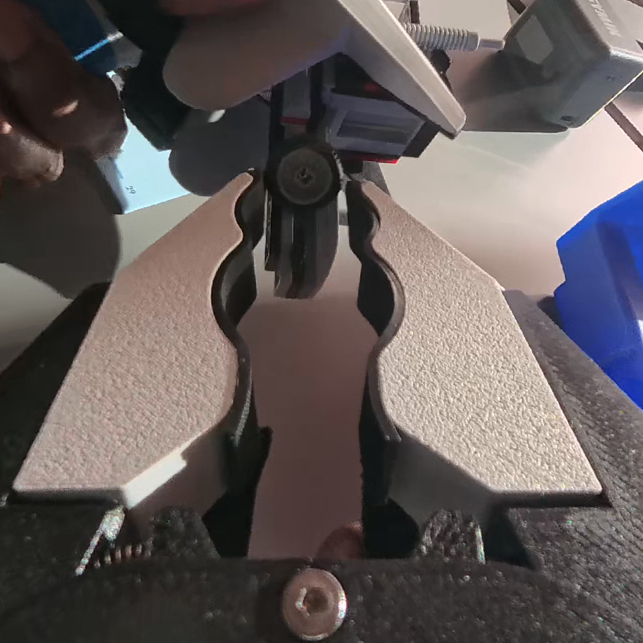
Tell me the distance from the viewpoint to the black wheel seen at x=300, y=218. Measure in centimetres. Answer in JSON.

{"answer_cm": 13.2}

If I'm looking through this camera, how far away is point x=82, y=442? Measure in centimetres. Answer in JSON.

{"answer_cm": 7.2}

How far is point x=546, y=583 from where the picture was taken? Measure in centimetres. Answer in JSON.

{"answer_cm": 5.8}

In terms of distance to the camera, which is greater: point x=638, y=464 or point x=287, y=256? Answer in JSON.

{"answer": "point x=287, y=256"}

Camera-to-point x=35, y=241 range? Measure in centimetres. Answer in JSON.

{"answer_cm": 17.9}

